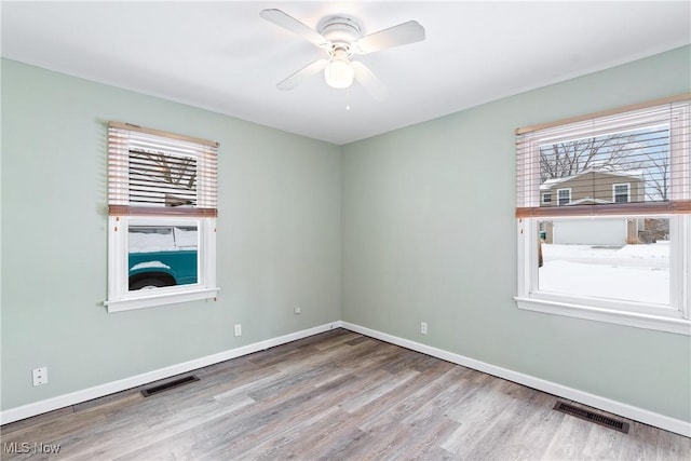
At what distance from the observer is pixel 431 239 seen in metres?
3.66

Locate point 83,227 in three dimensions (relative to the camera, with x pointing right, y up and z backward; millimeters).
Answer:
(-2116, 26, -2668)

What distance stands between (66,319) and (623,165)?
4.46m

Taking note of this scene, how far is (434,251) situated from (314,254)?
1596mm

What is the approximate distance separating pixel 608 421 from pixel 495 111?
2.66 metres

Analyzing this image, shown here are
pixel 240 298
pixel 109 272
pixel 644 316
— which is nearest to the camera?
pixel 644 316

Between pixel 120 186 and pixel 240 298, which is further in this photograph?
pixel 240 298

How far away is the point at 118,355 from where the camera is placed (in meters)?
2.83

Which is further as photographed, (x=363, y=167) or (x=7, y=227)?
(x=363, y=167)

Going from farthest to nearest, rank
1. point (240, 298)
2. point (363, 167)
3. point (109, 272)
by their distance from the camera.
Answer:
point (363, 167), point (240, 298), point (109, 272)

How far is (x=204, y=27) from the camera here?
81.0 inches

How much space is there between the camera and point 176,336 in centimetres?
317

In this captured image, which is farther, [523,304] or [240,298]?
[240,298]

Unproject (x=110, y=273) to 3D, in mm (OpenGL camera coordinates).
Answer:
(-1978, -364, -2779)

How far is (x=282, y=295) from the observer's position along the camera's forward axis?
403cm

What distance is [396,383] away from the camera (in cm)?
301

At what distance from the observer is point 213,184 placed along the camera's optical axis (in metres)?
3.39

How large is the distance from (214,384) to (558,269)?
322 cm

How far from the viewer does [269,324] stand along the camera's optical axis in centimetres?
390

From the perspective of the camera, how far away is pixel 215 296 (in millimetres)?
3406

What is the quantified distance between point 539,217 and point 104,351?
3.89m

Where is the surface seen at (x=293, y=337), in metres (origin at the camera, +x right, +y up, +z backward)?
(-0.66, -1.34, -4.13)

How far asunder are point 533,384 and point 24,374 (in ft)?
13.2
